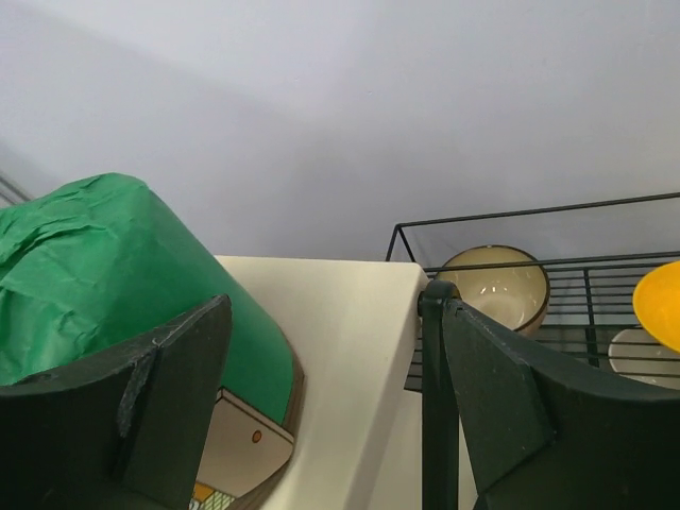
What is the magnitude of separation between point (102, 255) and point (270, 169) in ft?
1.454

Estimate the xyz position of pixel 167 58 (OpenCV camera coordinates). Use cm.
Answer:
(-19.7, -22.1, 46.6)

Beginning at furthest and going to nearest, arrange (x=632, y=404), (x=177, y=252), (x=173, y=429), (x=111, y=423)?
(x=177, y=252) > (x=173, y=429) > (x=111, y=423) > (x=632, y=404)

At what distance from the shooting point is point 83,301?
0.114 metres

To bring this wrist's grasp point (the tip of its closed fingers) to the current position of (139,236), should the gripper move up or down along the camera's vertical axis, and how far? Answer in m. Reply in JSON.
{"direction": "up", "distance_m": 0.024}

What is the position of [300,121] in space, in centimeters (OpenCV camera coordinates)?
(-4.8, -15.4, 48.1)

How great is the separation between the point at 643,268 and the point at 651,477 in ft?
1.752

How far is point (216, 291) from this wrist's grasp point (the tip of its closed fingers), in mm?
46

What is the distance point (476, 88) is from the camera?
0.394 metres

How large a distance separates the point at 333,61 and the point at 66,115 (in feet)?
1.344

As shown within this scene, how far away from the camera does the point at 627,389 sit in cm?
6.4

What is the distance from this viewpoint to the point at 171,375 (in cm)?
9.8

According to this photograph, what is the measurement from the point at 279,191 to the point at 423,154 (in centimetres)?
21.1

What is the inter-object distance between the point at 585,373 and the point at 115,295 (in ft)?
0.388

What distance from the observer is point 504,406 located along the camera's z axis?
9.3cm

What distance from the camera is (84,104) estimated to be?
0.553 m

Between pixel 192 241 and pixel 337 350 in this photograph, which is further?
pixel 337 350

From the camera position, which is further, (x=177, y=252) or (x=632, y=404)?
(x=177, y=252)

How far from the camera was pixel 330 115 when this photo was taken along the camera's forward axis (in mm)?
462

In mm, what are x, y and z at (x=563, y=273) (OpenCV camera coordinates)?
(285, 24, 530)

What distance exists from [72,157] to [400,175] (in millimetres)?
517

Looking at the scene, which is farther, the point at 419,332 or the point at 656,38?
the point at 656,38

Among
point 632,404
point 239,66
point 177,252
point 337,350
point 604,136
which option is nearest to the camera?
point 632,404

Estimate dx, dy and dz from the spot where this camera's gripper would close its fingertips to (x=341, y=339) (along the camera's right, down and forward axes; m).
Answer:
(0.003, 0.025, 0.063)

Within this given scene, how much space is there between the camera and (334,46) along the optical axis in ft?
1.323

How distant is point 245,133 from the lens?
1.691ft

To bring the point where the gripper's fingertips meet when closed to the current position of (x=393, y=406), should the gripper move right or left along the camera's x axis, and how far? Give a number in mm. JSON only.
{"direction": "right", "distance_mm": 27}
